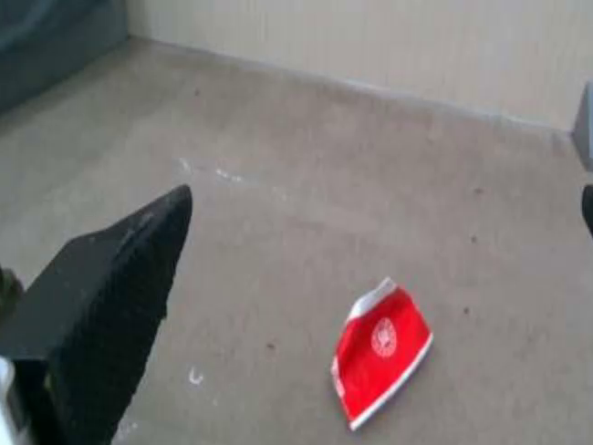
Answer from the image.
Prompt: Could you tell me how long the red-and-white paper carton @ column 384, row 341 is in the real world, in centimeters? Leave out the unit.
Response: 14.0

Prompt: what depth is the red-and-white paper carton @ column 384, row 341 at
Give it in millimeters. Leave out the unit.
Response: 570

